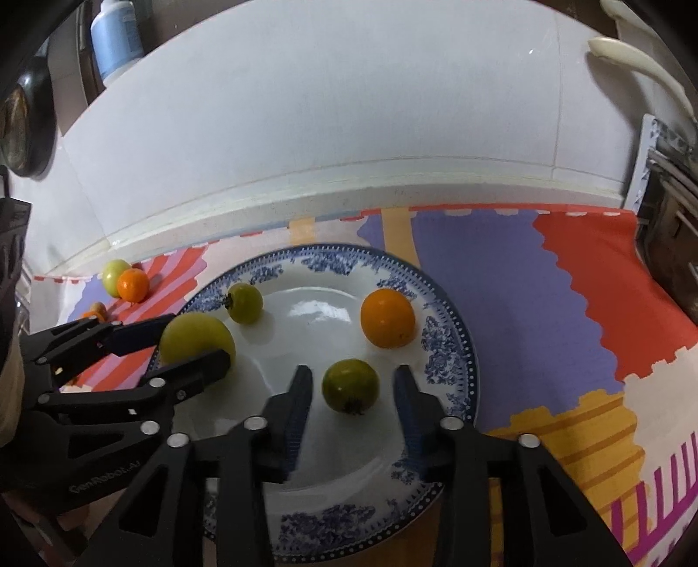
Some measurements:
### Please report the distance between the lens and pixel [146, 203]. (Unit: centimeters)
23.7 cm

### What's the z-distance of pixel [395, 85] from the camera, in centimeters?
16.5 cm

### Please report the distance between the lens and pixel [443, 368]. (Unit: centimeters)
13.1 cm

### What's the camera's distance to pixel [446, 280], in centimeters?
18.7 cm

### I wonder if pixel [242, 192] is further away from the camera than pixel [378, 70].
Yes

### Tell me the distance from the viewpoint to pixel [311, 364]. (Unit: centimeters)
15.4 cm

